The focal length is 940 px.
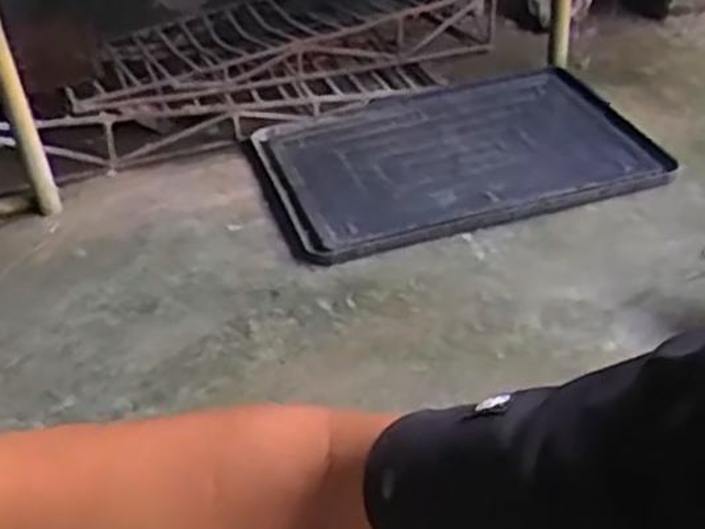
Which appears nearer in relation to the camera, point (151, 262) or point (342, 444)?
point (342, 444)

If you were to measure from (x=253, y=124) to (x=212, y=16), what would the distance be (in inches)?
14.66

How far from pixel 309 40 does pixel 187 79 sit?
33.7cm

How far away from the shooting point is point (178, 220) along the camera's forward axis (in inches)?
68.83

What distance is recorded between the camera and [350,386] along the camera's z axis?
1.362 meters

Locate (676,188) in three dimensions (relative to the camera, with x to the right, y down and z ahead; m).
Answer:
(0.596, -0.139, 1.726)

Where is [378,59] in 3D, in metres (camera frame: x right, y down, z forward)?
(0.059, -0.471, 2.164)

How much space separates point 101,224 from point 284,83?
54.8 centimetres

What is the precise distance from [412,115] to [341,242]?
19.80 inches

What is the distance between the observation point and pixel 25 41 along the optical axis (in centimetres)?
186.5

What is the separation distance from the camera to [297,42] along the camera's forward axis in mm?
2138

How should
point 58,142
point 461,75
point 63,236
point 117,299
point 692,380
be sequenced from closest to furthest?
1. point 692,380
2. point 117,299
3. point 63,236
4. point 58,142
5. point 461,75

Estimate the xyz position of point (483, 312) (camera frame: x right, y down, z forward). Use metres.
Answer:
(0.202, 0.074, 1.449)

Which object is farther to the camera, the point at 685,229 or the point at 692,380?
the point at 685,229

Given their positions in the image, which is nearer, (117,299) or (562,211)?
(117,299)

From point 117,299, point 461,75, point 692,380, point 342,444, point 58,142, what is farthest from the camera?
point 461,75

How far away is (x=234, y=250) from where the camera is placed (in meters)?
1.639

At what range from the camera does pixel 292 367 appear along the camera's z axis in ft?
4.514

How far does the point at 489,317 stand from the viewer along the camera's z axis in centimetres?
144.0

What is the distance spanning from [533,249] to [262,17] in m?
0.957

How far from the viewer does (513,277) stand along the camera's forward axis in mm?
1542

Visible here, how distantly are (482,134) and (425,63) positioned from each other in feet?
1.231

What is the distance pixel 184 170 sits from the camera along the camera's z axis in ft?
6.242
